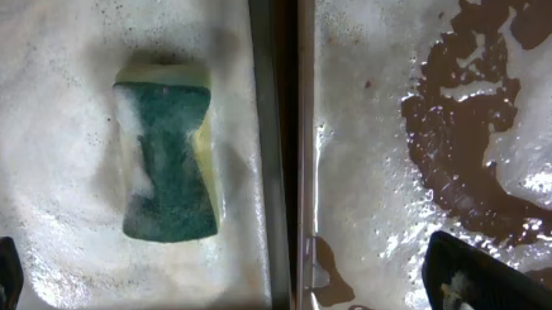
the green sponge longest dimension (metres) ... 0.096
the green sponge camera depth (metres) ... 0.204
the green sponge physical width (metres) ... 0.049
